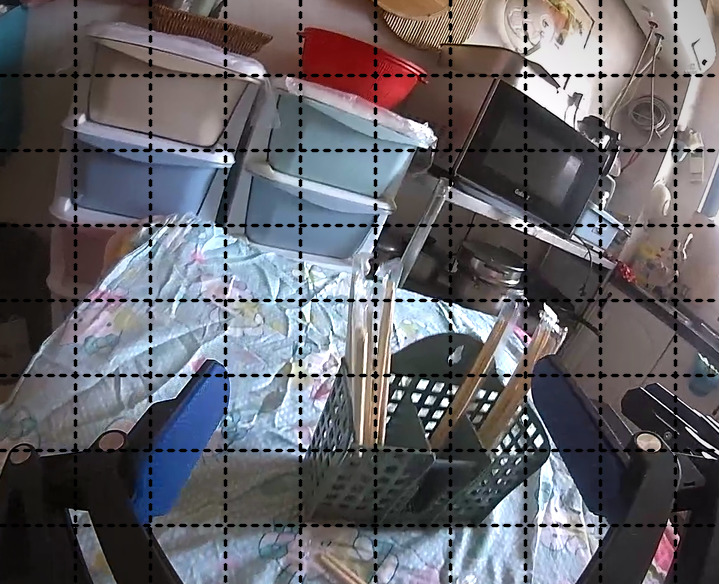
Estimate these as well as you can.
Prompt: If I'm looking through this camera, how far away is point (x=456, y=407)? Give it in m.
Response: About 0.281 metres

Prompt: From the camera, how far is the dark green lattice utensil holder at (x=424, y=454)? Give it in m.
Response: About 0.227 metres

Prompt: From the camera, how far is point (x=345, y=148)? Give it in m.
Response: About 0.662 metres

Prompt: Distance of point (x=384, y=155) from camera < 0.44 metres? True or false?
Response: False

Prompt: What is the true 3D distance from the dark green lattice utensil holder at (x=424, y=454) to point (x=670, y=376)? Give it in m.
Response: About 1.578 metres

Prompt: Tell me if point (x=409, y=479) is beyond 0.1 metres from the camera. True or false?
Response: True

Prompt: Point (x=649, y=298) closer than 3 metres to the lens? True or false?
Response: True

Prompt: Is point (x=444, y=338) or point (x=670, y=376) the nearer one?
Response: Point (x=444, y=338)

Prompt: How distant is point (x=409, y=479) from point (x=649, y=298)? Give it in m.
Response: About 1.611 metres

